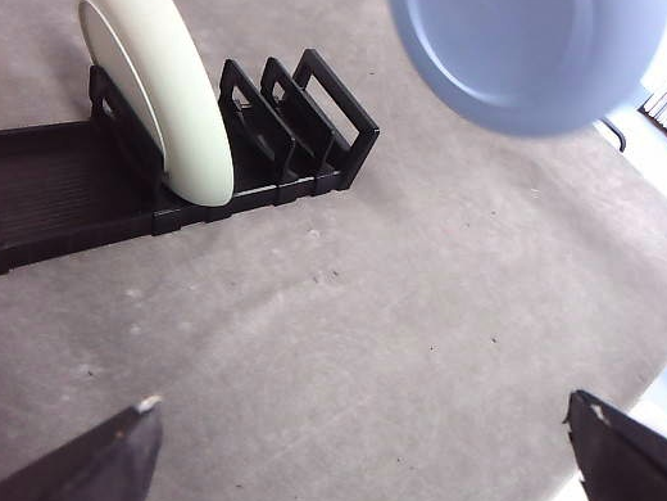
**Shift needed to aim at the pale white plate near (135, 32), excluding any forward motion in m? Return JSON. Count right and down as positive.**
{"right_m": -0.133, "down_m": -0.082}

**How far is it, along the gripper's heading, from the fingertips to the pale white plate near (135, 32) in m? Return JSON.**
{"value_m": 0.256}

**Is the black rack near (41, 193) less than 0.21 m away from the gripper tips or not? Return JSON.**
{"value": false}

